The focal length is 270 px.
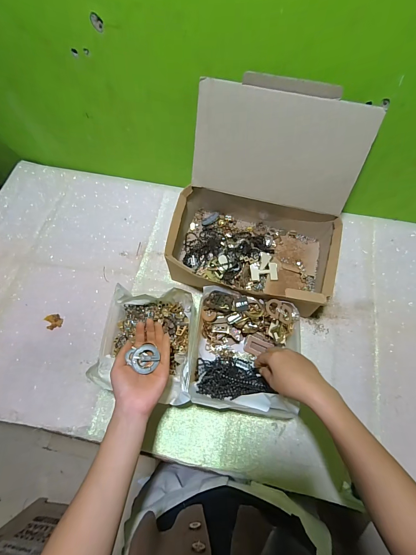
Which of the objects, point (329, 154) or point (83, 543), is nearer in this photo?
point (83, 543)

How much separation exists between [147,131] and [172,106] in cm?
9.5

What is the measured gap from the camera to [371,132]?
0.452 metres

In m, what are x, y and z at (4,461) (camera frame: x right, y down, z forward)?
(-0.816, 0.741, 1.103)

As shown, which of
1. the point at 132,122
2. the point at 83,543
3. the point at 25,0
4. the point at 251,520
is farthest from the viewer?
the point at 132,122

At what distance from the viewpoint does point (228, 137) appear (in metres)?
0.523

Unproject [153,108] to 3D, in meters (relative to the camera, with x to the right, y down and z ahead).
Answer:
(-0.107, -0.329, 0.541)

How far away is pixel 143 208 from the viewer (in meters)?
0.702

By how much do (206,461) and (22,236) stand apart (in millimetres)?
633

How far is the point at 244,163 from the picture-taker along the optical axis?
1.774ft

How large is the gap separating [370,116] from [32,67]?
23.97 inches

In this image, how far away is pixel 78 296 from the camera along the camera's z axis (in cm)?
60.9

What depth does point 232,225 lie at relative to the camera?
0.665 m

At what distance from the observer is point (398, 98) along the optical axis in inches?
17.08

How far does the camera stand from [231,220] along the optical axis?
67.4 cm

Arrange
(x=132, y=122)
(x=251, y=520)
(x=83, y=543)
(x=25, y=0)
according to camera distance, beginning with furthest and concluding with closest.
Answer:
(x=132, y=122)
(x=25, y=0)
(x=251, y=520)
(x=83, y=543)

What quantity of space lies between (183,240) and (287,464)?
0.491 meters

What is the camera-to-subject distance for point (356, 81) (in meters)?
0.436

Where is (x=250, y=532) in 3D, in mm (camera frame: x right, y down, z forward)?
(48, 286, 301)

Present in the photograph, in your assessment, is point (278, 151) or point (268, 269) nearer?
point (278, 151)

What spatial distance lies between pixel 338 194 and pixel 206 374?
42.3 centimetres

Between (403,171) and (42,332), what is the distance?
81.4cm

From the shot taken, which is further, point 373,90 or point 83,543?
point 373,90
